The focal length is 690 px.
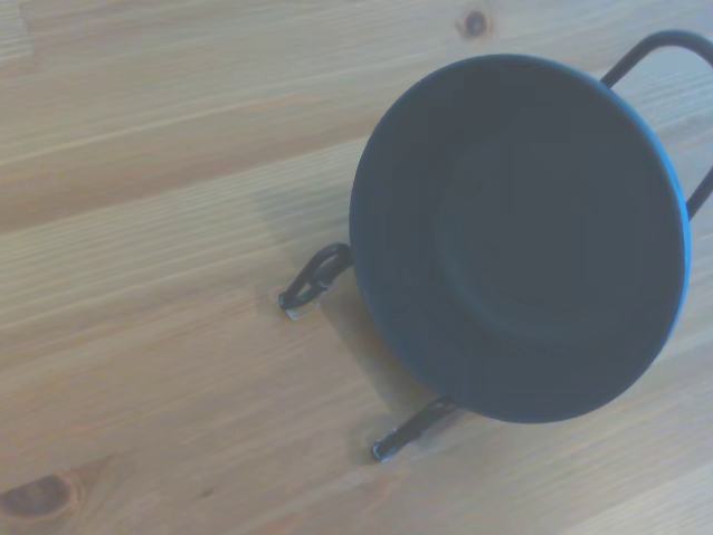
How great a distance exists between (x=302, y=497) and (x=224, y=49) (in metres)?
0.22

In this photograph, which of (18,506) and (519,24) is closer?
(18,506)

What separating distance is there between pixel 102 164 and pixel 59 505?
0.478 ft

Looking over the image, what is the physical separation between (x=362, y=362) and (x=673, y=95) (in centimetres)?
22.6

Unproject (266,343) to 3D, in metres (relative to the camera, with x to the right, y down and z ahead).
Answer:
(-0.038, 0.032, 0.289)

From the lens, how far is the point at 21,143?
0.31 meters

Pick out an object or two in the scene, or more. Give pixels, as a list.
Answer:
- wire stand (315, 279)
- bowl (520, 240)

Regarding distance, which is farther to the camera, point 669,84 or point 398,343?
point 669,84

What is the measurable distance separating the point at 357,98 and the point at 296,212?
7.2 centimetres

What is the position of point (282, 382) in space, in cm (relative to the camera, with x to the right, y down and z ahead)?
(-3.1, 4.8, 28.3)

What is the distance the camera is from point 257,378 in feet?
0.93

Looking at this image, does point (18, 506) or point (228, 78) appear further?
point (228, 78)

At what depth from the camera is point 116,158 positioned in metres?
0.31

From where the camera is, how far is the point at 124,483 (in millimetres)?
261

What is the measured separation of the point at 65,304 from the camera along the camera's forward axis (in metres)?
0.28

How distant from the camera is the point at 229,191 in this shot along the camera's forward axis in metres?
0.32

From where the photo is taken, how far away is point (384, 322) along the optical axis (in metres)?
0.28

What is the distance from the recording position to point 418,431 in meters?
0.27
